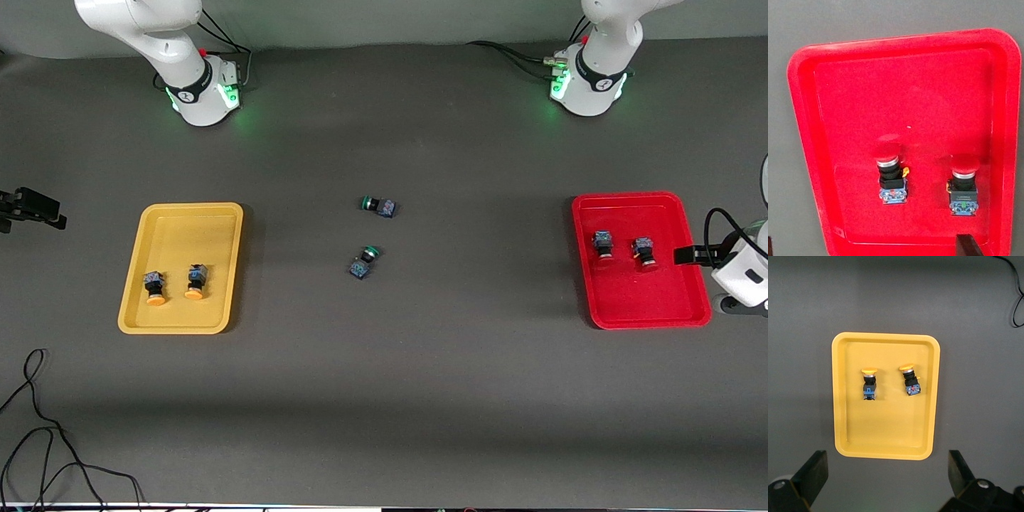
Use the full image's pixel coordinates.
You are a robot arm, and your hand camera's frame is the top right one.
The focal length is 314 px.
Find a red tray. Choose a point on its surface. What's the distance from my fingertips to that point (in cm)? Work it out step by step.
Where the fingertips would meet: pixel (865, 255), depth ≈ 16.4 cm
Red tray: pixel (899, 94), depth ≈ 39.1 cm
Ahead = object depth − fingertip depth = 39.1 − 16.4 = 22.7 cm
Right of the fingertips ≈ 2.8 cm
Down from the fingertips ≈ -11.6 cm
Straight-line distance = √(ahead² + right² + down²) = √(22.7² + 2.8² + (-11.6)²) = 25.6 cm
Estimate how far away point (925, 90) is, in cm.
38.4
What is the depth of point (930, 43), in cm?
34.1
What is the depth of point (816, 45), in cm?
36.8
